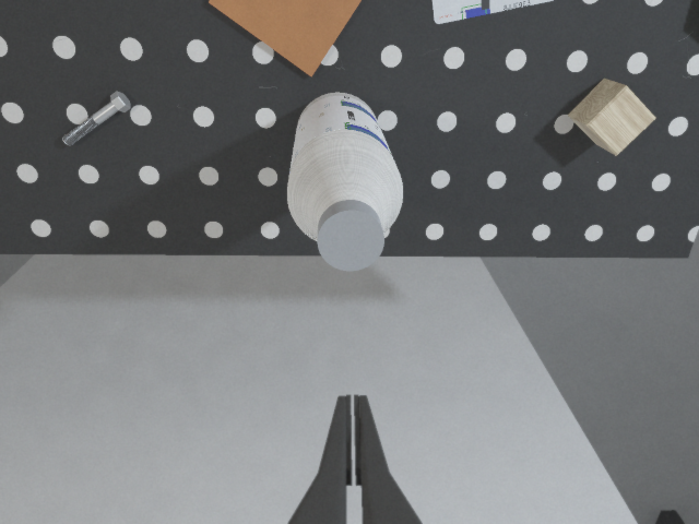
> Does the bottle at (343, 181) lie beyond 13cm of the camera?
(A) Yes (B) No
(A) Yes
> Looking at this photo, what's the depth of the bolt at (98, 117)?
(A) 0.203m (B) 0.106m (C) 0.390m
(C) 0.390m
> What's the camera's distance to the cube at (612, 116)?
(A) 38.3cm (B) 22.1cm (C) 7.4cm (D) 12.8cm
(A) 38.3cm
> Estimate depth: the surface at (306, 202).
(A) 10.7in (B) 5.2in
(A) 10.7in
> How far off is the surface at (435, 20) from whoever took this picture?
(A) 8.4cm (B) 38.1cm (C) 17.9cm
(B) 38.1cm
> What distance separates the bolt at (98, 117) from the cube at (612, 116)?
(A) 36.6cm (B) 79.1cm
(A) 36.6cm
